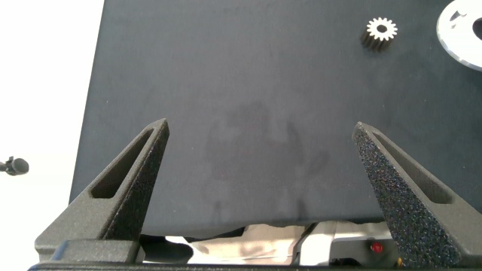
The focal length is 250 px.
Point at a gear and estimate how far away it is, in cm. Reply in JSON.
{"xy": [380, 32], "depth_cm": 35.0}
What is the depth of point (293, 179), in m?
0.32
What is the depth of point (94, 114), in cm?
37.1
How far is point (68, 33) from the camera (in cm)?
44.2
